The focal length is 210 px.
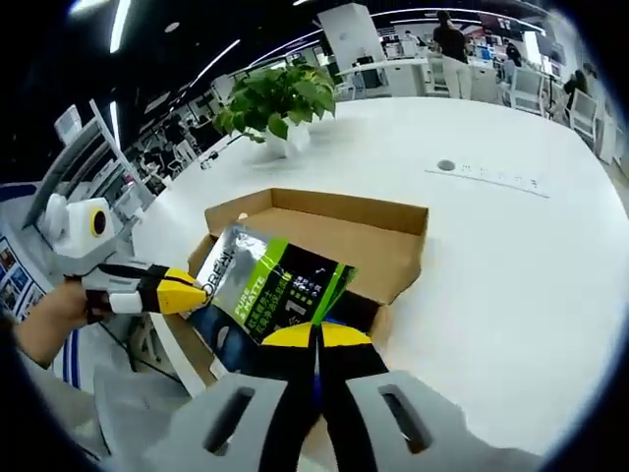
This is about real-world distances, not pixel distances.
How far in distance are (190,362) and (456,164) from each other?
54.4cm

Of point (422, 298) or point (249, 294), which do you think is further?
point (422, 298)

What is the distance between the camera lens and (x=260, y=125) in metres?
0.508

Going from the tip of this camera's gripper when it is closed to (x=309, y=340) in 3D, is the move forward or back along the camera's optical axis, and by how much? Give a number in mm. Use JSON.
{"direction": "back", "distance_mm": 42}

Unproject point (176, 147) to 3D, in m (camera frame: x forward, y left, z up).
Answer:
(4.190, 3.632, 2.209)

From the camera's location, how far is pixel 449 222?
0.268 m

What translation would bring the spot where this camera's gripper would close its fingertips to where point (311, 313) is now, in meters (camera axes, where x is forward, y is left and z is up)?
(0.004, 0.014, 0.001)

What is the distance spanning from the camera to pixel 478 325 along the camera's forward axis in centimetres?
16.3

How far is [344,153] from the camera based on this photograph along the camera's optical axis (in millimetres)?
511

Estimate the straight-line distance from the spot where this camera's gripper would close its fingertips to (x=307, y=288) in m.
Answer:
0.026

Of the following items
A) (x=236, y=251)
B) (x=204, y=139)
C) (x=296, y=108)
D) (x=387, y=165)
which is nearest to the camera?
(x=236, y=251)

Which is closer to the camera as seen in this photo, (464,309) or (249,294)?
(249,294)

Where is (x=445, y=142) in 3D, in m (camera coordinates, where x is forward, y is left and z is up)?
(0.403, -0.321, 0.223)

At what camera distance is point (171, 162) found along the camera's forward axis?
414.1 centimetres

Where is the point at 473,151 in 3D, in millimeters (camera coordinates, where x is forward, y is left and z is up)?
(347, -361, 185)

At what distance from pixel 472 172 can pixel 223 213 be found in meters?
0.476

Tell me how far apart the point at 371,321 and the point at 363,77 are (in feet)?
16.000

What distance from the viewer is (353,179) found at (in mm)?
421

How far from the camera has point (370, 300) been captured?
0.155 metres

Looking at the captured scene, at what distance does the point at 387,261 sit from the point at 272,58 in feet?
23.009

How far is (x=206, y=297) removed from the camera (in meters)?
0.170

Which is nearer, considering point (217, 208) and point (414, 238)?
point (414, 238)

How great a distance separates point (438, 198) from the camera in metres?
0.305

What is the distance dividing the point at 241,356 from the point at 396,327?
16.8 centimetres

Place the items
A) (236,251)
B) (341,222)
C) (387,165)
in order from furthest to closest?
(387,165) → (341,222) → (236,251)

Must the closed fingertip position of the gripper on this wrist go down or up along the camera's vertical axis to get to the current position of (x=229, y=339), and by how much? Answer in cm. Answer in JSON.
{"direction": "down", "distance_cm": 3.2}

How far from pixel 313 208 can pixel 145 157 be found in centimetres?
620.1
